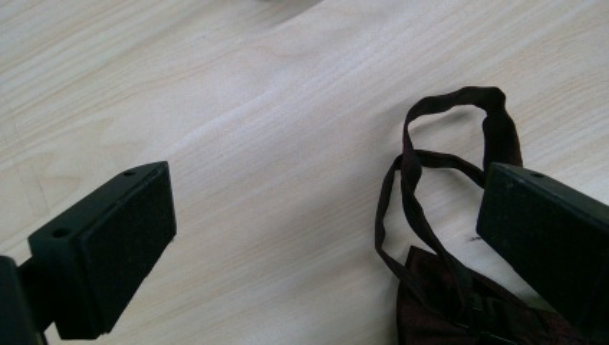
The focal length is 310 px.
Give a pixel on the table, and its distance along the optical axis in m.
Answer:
(237, 86), 0.162 m

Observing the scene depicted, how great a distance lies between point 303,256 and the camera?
0.491ft

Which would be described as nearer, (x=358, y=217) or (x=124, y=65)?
(x=358, y=217)

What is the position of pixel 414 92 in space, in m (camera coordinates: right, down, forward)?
(0.053, -0.039, 0.151)

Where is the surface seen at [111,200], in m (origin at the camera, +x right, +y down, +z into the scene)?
(-0.043, 0.006, 0.069)

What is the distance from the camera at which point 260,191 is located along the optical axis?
6.11 inches

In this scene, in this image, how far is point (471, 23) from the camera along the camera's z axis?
0.495 feet

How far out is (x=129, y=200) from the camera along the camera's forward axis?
0.234 feet

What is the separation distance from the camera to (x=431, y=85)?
150mm

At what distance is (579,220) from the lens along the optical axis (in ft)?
0.211

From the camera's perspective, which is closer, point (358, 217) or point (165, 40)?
point (358, 217)

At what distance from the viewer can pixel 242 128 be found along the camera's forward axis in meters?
0.159

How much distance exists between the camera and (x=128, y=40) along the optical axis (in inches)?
6.78

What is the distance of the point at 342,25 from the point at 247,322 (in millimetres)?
155

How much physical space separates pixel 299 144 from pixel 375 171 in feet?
0.129

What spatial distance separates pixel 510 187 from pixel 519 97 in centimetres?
8.9

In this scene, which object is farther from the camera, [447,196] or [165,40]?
[165,40]

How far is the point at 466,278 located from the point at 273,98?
11.9cm
